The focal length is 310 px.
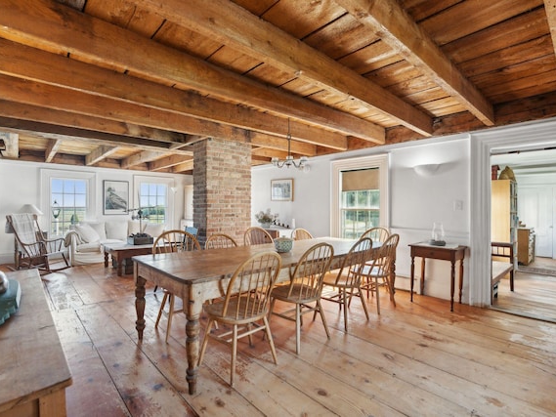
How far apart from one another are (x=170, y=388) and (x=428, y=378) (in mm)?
1803

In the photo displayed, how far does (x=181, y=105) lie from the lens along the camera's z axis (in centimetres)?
290

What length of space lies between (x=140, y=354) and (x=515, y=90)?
4202 mm

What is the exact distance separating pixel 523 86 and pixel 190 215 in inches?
304

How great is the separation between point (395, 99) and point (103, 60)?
8.40 ft

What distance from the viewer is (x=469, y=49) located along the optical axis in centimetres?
220

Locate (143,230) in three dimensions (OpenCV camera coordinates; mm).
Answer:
(-3160, 528, 7124)

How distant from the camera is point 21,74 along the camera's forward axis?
6.76 ft

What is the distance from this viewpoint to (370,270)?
346 cm

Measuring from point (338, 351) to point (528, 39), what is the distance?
2650mm

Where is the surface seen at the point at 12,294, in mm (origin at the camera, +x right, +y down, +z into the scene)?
(-1367, 442, 1548)

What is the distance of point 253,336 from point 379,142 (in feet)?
10.3

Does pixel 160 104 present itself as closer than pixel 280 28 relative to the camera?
No

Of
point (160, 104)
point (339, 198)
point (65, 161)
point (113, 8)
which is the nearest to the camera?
point (113, 8)

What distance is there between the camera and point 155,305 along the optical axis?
3712 mm

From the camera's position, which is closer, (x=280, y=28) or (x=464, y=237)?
(x=280, y=28)

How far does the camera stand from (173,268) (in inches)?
90.8

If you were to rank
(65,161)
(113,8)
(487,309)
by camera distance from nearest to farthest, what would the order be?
(113,8) < (487,309) < (65,161)

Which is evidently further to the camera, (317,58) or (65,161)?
(65,161)

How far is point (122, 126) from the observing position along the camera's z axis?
391cm

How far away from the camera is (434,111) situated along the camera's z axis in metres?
3.73

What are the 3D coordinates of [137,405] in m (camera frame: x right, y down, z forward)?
(-0.86, 1.20, 1.86)

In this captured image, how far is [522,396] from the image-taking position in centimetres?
205
